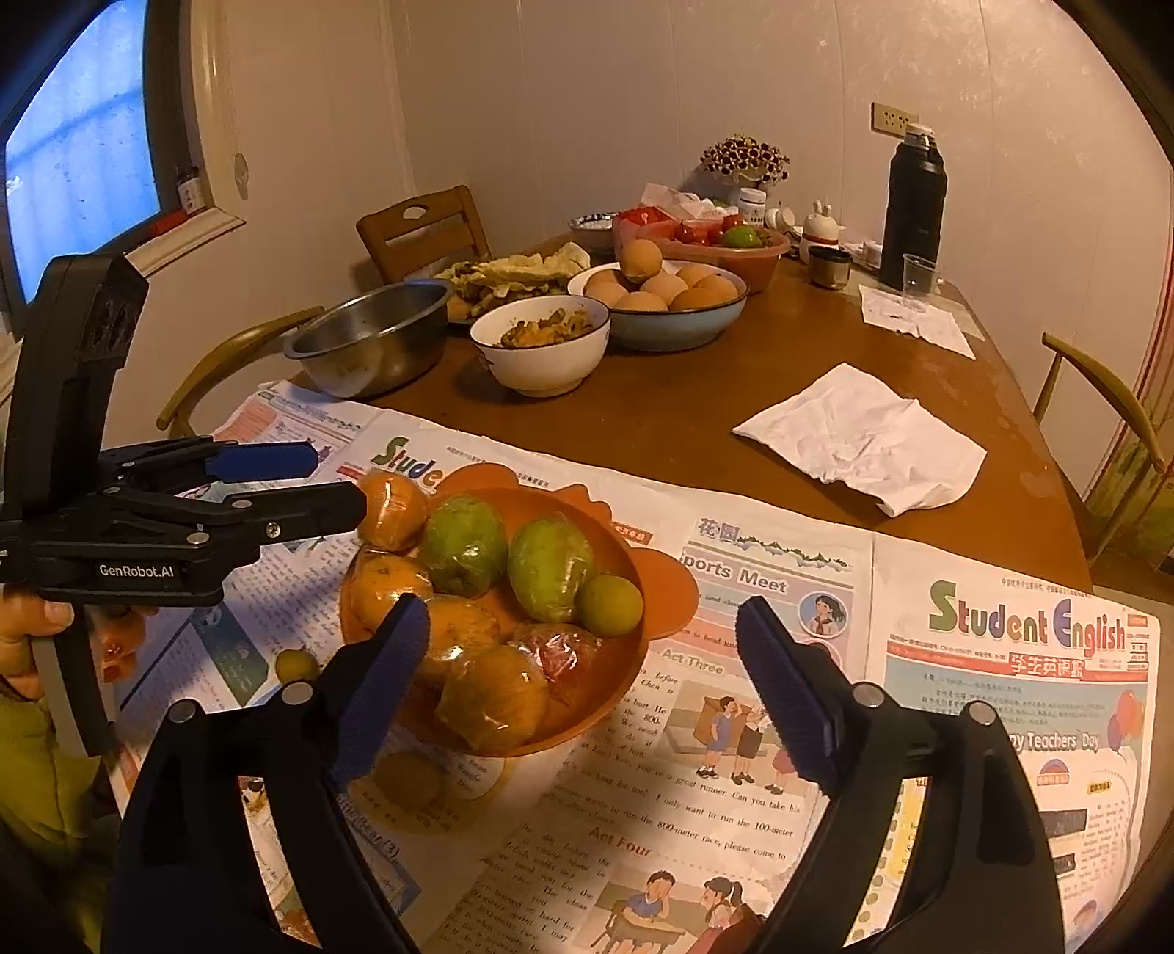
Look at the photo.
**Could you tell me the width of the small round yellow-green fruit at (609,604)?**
2.7 cm

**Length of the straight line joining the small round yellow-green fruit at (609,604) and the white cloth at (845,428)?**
24.0 cm

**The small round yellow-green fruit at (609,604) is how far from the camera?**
17.2 cm

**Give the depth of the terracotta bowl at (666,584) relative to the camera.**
18.9 cm

